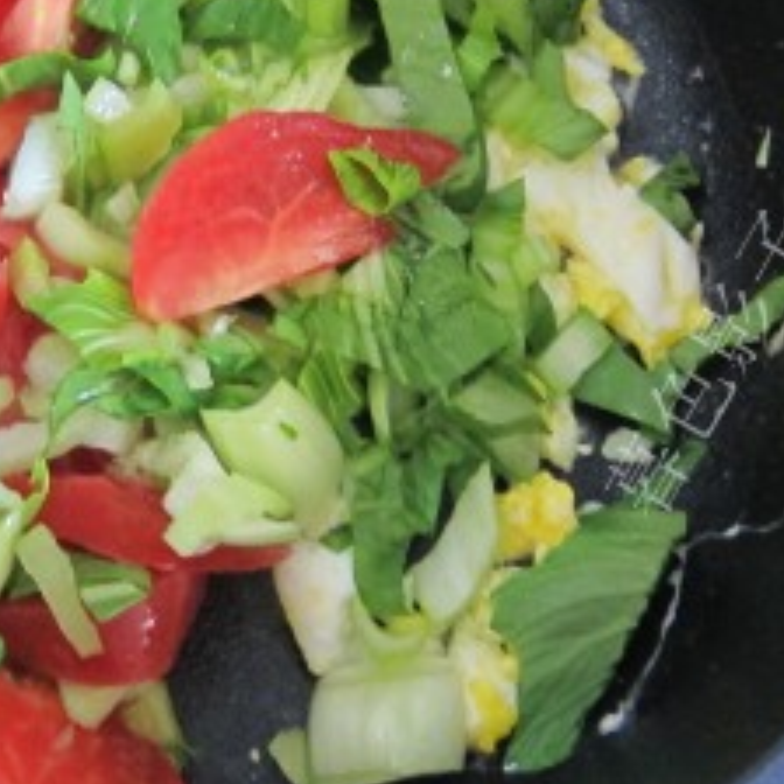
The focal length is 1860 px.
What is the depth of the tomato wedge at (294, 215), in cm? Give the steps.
Edges: (129, 269), (458, 149)
Real size: about 5.1 cm
Size in pixels = sqrt((458 - 129)^2 + (269 - 149)^2) = 350 px
Distance from the camera = focal length * real size / size in pixels = 1860 * 5.1 / 350 = 27.1 cm
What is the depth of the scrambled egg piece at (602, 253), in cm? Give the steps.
Edges: (494, 142), (685, 336)
Real size: about 4.3 cm
Size in pixels = sqrt((685 - 494)^2 + (336 - 142)^2) = 272 px
Distance from the camera = focal length * real size / size in pixels = 1860 * 4.3 / 272 = 29.4 cm
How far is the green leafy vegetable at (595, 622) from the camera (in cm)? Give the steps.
Edges: (635, 505), (505, 771)
Real size: about 4.2 cm
Size in pixels = sqrt((635 - 505)^2 + (771 - 505)^2) = 296 px
Distance from the camera = focal length * real size / size in pixels = 1860 * 4.2 / 296 = 26.4 cm
